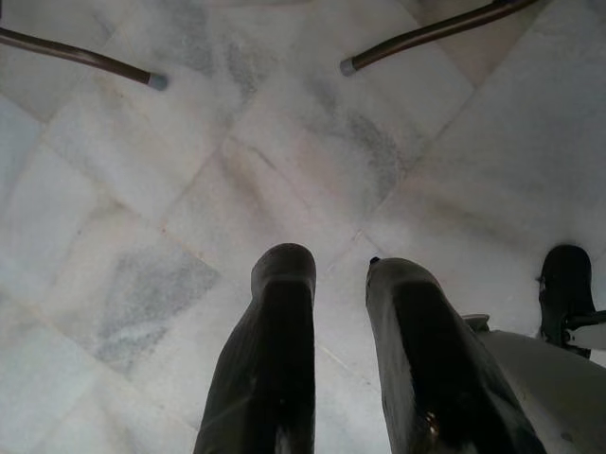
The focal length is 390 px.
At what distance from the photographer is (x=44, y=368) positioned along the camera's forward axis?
0.704 metres

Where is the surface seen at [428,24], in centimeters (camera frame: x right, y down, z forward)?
(19.9, -32.6, 62.7)

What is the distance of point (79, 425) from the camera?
27.62 inches

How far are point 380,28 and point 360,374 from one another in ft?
1.873

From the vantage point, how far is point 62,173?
68.9cm

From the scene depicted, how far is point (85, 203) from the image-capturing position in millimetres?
686

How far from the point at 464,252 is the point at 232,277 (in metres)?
0.385

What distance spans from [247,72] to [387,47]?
233 mm

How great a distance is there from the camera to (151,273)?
679 millimetres

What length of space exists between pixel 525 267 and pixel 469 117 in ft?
0.836

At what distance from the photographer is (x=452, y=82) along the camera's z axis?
0.626m

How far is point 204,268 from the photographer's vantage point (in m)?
0.671

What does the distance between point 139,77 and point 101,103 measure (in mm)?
96

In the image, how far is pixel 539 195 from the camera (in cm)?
61.5

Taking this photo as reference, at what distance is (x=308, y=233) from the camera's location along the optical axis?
0.654m

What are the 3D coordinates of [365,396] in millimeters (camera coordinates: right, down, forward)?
(99, 284, 648)

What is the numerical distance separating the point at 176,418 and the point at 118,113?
1.780ft

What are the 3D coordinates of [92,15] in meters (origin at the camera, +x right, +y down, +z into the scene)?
(-0.374, -0.371, 0.686)
